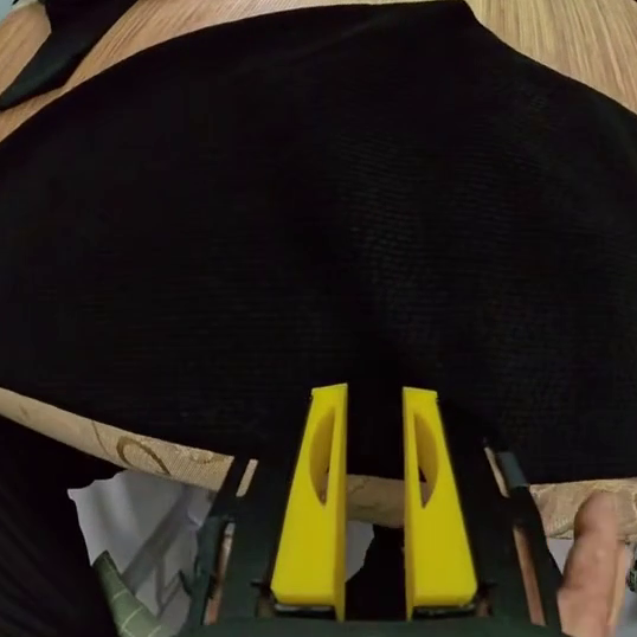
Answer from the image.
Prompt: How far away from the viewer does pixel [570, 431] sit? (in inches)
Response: 6.5 inches

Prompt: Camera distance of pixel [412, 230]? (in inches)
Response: 8.0 inches

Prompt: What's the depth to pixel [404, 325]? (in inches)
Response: 7.6 inches

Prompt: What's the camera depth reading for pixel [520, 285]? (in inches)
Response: 7.4 inches

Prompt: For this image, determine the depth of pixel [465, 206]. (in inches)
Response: 7.9 inches

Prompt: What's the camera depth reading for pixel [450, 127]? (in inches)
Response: 8.4 inches

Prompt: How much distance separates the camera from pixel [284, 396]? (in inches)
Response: 7.7 inches

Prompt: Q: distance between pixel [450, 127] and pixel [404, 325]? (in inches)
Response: 6.0 inches

